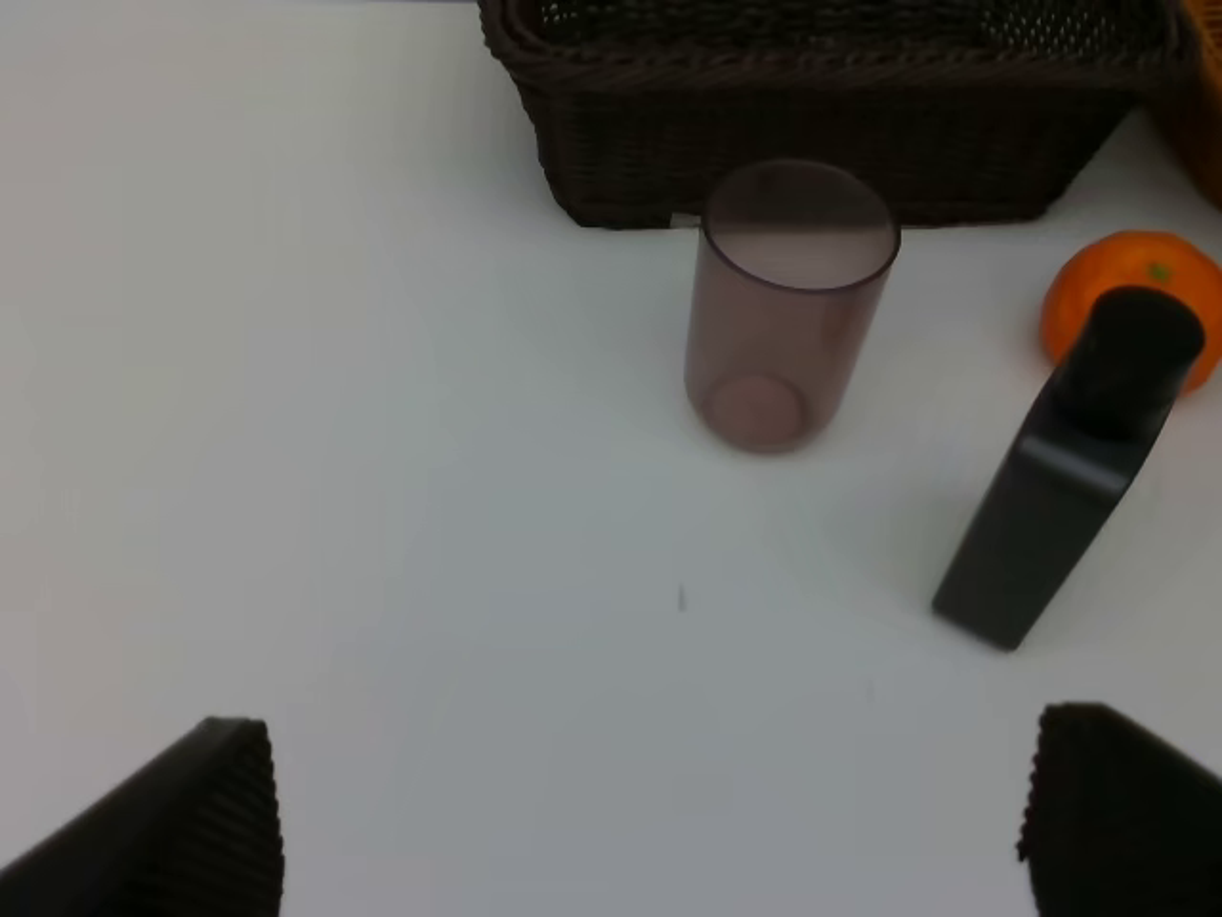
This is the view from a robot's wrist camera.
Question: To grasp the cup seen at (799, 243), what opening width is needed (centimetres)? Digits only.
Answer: 6.3

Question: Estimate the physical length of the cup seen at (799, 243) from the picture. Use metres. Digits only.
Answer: 0.111

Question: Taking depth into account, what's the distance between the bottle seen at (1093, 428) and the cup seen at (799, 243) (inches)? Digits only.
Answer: 4.8

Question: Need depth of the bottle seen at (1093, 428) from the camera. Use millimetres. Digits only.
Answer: 336

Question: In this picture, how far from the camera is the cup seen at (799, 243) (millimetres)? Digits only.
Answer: 408

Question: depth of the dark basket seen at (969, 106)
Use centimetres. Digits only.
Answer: 46.2

